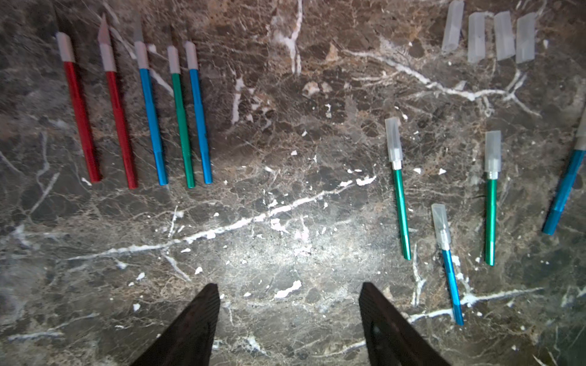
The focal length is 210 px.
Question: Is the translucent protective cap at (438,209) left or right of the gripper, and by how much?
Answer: right 6.2 in

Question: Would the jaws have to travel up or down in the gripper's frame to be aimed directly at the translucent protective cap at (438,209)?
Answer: down

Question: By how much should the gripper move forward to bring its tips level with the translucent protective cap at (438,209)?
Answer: 4.5 in

